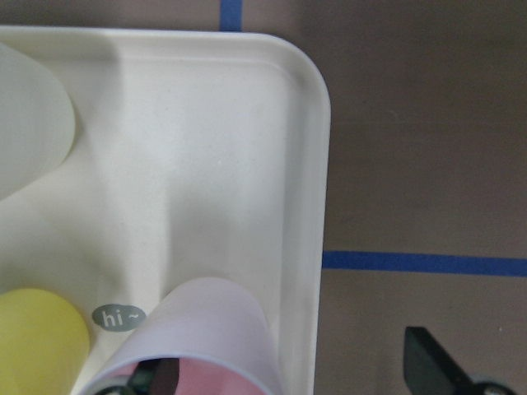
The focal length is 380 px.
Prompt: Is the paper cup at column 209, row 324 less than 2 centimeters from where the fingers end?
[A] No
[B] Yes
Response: [A]

